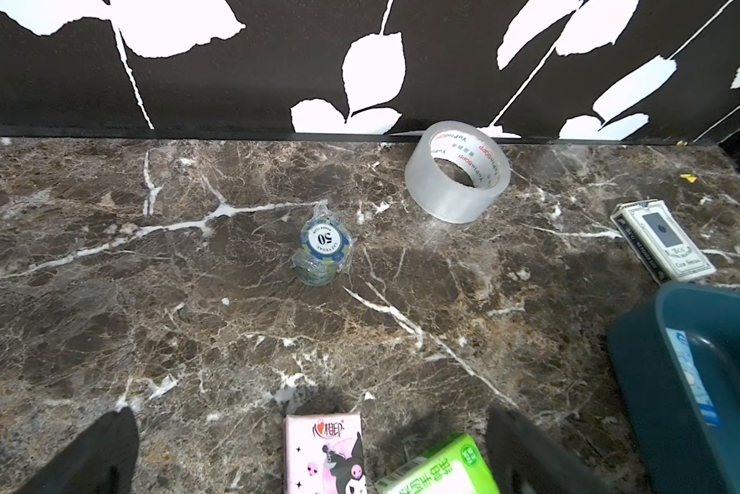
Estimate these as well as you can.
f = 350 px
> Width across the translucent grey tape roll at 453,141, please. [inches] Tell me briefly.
About 3.7 inches across.
